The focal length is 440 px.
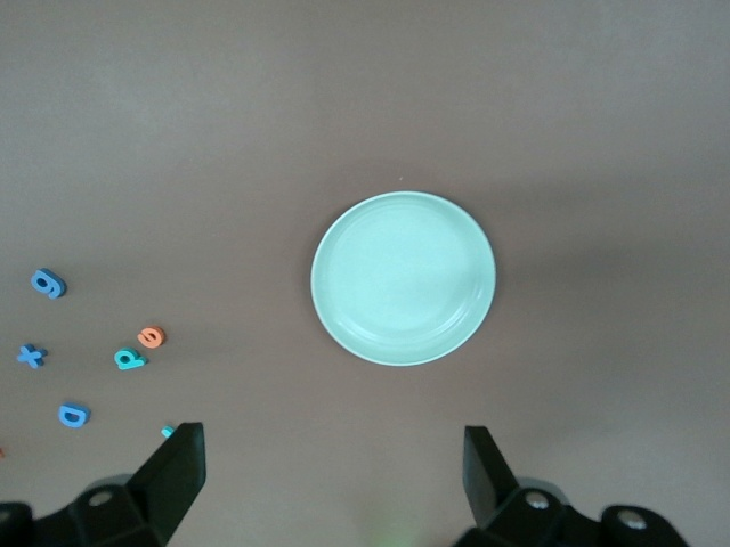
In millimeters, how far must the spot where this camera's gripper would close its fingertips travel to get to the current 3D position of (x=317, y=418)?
417

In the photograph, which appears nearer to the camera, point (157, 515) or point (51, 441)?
point (157, 515)

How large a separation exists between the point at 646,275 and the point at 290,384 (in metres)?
0.436

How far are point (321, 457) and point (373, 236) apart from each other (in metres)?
0.307

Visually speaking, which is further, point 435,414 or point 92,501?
point 435,414

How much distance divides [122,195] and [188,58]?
0.159 m

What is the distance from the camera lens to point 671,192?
0.469 metres

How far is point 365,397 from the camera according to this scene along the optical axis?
0.549 m

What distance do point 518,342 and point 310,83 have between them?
36.9 centimetres

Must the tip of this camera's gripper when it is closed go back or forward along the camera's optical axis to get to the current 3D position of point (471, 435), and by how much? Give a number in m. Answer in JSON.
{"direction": "back", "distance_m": 0.023}

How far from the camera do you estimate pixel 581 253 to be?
1.609 feet

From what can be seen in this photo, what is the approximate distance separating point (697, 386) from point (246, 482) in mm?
594

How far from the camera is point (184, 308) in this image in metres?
0.510

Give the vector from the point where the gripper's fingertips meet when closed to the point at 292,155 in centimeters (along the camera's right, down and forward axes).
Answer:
(-6.7, -18.4, 29.2)

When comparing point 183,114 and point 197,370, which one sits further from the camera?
point 197,370

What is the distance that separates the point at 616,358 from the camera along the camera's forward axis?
533mm

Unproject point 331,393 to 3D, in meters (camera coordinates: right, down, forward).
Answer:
(-0.045, 0.147, 0.547)

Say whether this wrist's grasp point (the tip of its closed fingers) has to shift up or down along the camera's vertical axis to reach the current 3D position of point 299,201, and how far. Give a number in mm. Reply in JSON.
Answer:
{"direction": "up", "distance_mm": 139}

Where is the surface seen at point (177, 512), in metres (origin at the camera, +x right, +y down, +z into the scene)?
(-0.055, 0.068, 0.125)

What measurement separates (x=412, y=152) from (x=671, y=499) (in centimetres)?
59.4

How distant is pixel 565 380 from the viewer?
1.778 feet

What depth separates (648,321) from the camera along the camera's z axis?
517mm

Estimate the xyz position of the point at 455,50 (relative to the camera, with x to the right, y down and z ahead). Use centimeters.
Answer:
(8.5, -21.8, 42.6)

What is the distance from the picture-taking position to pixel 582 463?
58.4 cm

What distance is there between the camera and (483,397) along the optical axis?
1.804 ft

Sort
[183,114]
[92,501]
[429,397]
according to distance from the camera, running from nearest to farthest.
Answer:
[92,501] → [183,114] → [429,397]

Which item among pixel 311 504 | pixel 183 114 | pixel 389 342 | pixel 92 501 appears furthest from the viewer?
pixel 311 504
